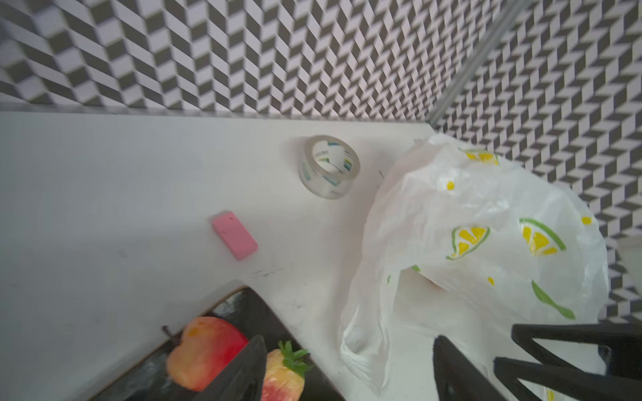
From the camera's view, would pushing the grey tape roll on its right side make it slide toward the pink block at (230, 230)?
A) yes
B) no
A
To blur out the part of the black tray at (145, 383) for privacy, which half of the image can stay sharp, left or right?
A) left
B) right
B
Mirror this picture across its vertical midline: is the black tray at (145, 383) now left or right of centre?
A) right
B) left
A
If the photo were rotated 90 degrees clockwise, which would be further right: the pink block at (230, 230) or the grey tape roll?
A) the pink block
B) the grey tape roll
B
When the wrist drifts right in the image from above the pink block at (230, 230), is it going toward or away from the grey tape roll?
A) away from
B) toward
B
